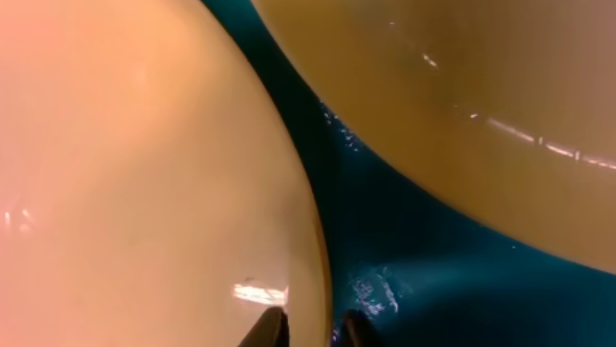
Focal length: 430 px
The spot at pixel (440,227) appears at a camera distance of 0.10 m.
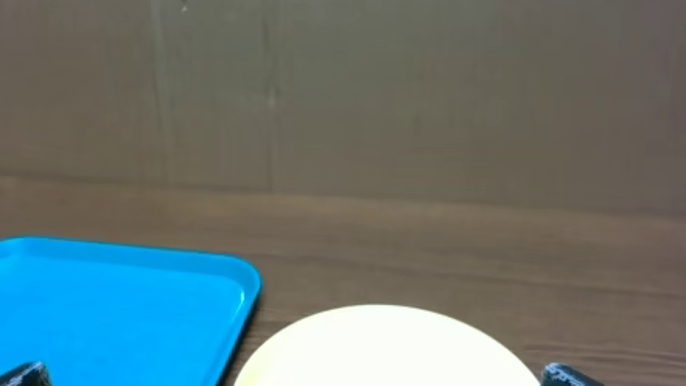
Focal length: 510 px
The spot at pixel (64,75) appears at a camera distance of 0.63 m.
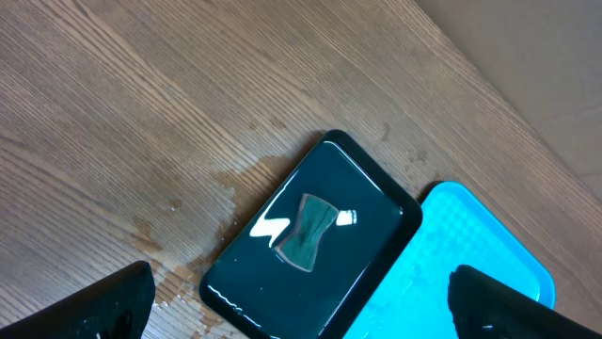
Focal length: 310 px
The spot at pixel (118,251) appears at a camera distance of 0.36 m.
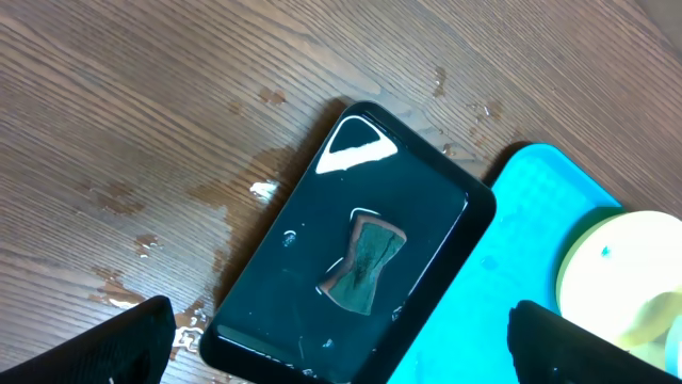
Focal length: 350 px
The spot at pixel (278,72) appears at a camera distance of 0.31 m.
